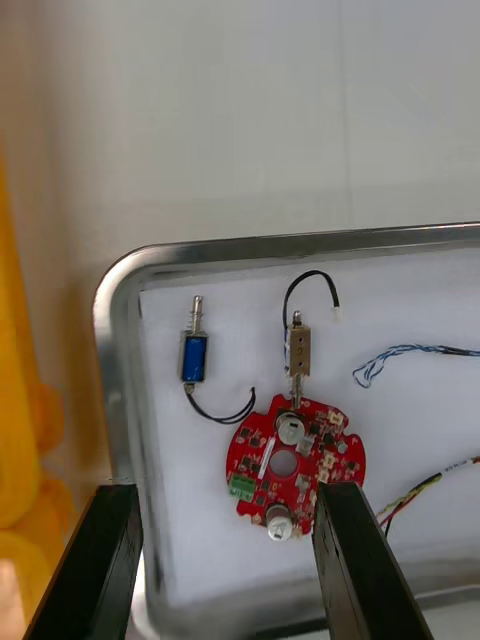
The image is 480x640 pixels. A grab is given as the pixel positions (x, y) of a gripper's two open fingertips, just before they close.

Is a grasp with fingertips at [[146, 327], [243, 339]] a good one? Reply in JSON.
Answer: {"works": true}

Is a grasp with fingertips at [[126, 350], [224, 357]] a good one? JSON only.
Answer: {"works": false, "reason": "blocked"}

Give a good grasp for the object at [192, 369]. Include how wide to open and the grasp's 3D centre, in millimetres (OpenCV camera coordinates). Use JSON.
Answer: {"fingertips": [[162, 333], [224, 339]], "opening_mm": 39, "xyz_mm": [-23, 16, 245]}

